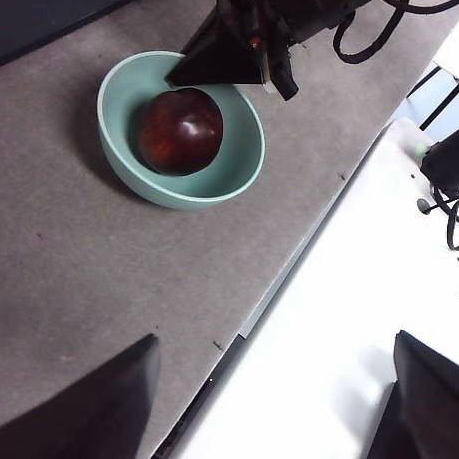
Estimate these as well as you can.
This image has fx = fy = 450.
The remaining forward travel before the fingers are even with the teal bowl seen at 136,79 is 0.25 m.
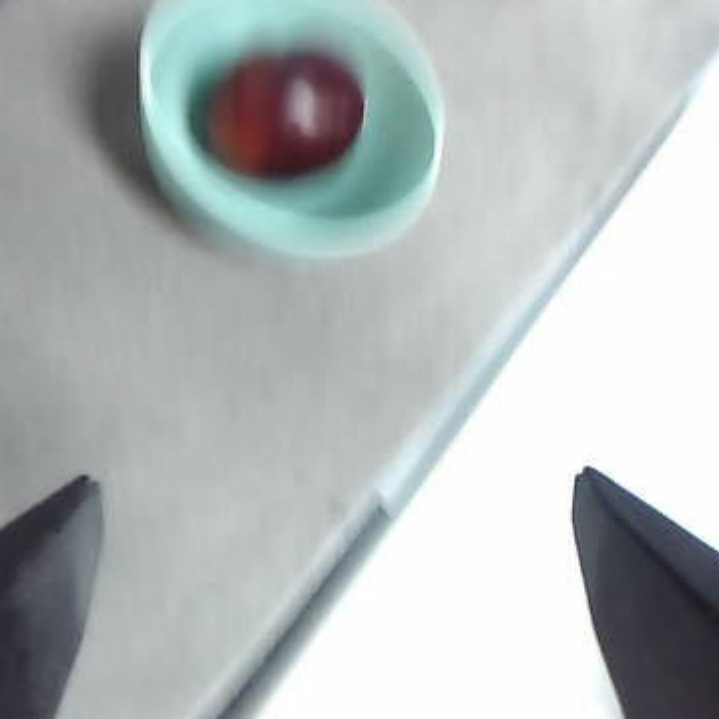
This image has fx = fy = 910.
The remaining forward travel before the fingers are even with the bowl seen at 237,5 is 0.29 m.
